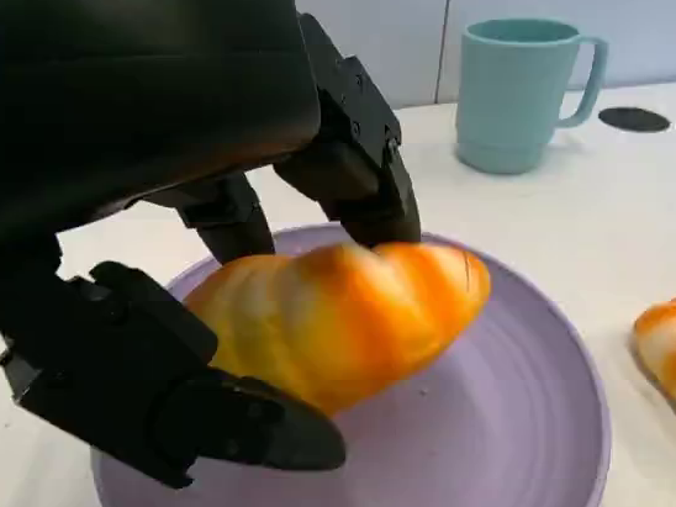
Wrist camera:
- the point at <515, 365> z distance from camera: 214 mm.
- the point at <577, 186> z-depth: 346 mm.
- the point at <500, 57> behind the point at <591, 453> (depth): 144 mm.
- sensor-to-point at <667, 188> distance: 341 mm.
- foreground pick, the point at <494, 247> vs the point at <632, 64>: The point at <494, 247>.
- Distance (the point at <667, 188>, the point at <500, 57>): 153 mm.
